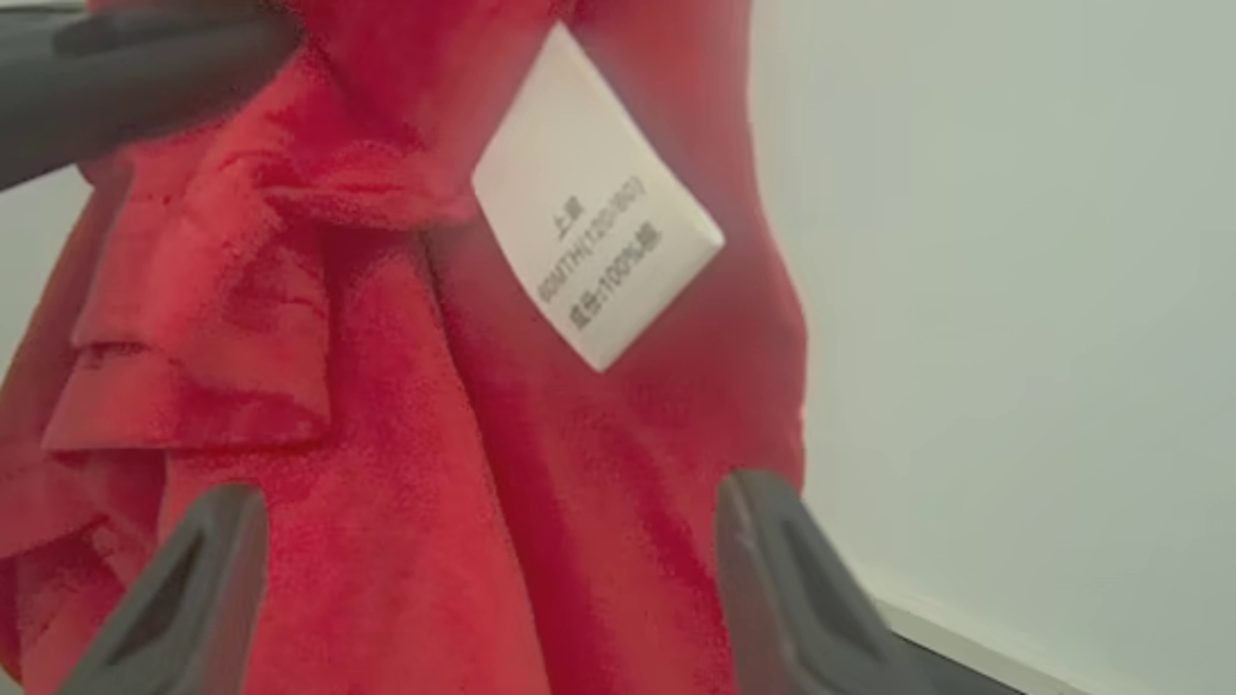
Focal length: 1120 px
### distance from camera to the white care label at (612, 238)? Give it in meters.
0.124 metres.

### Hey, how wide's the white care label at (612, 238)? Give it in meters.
0.029 metres.

